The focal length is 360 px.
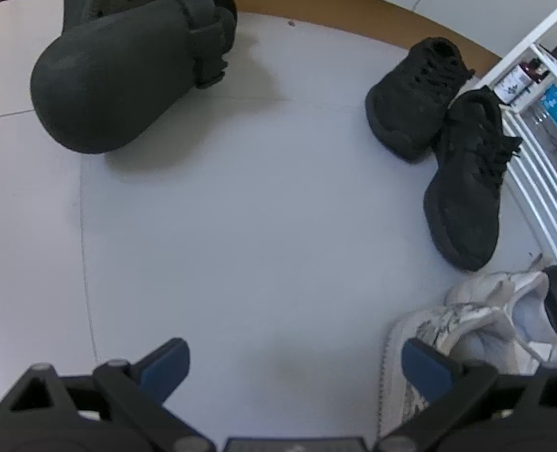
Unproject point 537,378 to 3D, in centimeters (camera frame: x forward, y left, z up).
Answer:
(6.9, -6.9, -4.0)

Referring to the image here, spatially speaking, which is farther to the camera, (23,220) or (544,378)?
(23,220)

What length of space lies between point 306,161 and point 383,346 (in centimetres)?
19.9

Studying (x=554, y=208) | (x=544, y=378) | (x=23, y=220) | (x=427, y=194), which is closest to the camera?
(x=544, y=378)

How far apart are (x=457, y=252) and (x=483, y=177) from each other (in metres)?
0.099

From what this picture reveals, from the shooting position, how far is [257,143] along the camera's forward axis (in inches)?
13.89

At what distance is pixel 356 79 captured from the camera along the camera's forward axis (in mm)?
492

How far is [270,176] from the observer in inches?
13.23

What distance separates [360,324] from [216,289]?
126 mm

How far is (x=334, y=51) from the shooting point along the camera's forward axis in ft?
1.705

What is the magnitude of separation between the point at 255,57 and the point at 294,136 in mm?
149

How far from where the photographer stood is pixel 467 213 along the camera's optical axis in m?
0.351

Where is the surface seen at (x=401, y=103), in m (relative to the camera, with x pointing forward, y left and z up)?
(0.409, -0.153, 0.158)

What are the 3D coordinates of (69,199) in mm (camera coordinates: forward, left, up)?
(254, 173, 26)

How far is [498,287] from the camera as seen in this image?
27.1cm

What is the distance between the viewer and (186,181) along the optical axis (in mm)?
301

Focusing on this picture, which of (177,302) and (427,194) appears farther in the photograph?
(427,194)

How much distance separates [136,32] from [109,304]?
0.200 meters

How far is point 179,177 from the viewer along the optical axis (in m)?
0.301

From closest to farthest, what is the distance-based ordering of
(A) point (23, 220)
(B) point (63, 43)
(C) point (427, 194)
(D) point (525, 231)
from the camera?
(B) point (63, 43), (A) point (23, 220), (C) point (427, 194), (D) point (525, 231)

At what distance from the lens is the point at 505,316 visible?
20.6cm

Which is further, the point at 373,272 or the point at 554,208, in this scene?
the point at 554,208

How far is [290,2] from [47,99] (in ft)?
1.483
